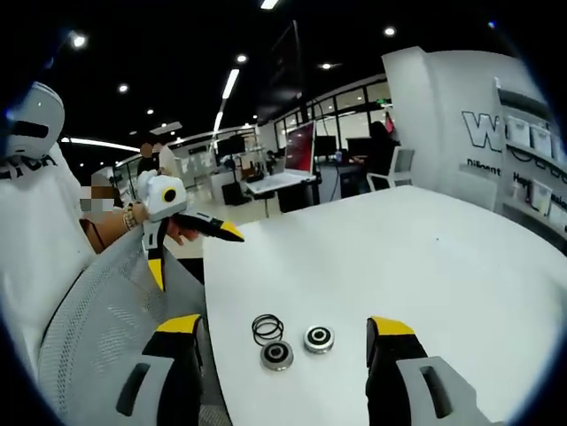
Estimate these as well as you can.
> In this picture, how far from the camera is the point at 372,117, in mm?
2721
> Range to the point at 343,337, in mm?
223
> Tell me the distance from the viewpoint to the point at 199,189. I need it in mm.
4472
